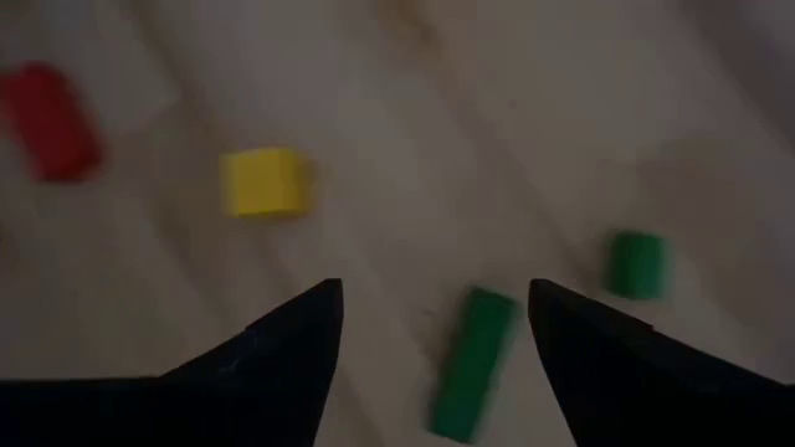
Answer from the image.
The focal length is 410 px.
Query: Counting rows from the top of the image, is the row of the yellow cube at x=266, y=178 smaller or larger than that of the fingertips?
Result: Smaller
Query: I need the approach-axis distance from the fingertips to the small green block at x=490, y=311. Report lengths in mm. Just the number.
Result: 75
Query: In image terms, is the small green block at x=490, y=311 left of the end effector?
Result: No
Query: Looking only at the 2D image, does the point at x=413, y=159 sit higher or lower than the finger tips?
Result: Higher
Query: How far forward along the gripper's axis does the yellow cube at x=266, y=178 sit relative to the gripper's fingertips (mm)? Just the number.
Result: 91
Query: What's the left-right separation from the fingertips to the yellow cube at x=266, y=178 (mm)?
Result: left 74
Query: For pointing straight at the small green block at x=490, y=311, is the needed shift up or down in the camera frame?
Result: down
